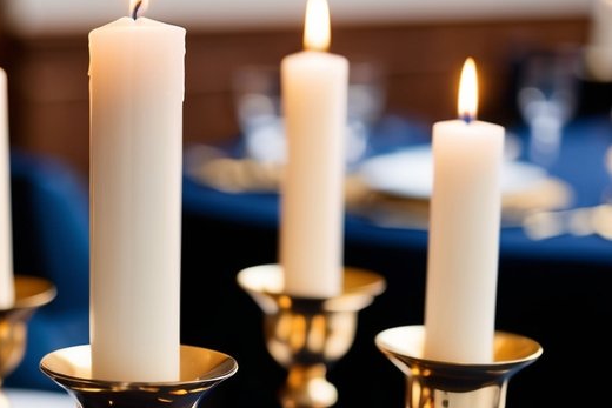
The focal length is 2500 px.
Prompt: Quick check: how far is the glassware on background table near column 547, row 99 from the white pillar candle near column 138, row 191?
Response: 2330 mm.

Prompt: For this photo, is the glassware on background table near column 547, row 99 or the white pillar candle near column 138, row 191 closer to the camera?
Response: The white pillar candle.

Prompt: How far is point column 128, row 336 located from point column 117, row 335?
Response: 6 mm.

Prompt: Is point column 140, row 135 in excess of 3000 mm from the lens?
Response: No.

